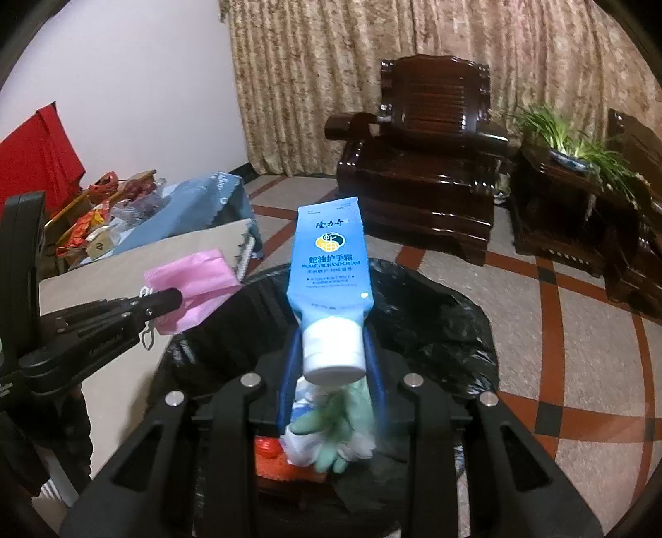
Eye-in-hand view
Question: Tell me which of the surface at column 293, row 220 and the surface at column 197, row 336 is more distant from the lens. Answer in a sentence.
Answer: Of the surface at column 293, row 220 and the surface at column 197, row 336, the camera is farther from the surface at column 293, row 220.

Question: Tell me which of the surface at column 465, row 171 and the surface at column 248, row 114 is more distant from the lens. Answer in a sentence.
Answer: Of the surface at column 465, row 171 and the surface at column 248, row 114, the camera is farther from the surface at column 248, row 114.

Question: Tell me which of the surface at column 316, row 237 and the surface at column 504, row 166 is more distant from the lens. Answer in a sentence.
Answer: Of the surface at column 316, row 237 and the surface at column 504, row 166, the camera is farther from the surface at column 504, row 166.

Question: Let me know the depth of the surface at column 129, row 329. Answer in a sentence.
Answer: Along the camera's viewing axis, the surface at column 129, row 329 is 10 cm out.

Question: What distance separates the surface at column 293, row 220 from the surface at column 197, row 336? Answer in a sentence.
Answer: The segment joining the surface at column 293, row 220 and the surface at column 197, row 336 has a length of 135 cm.

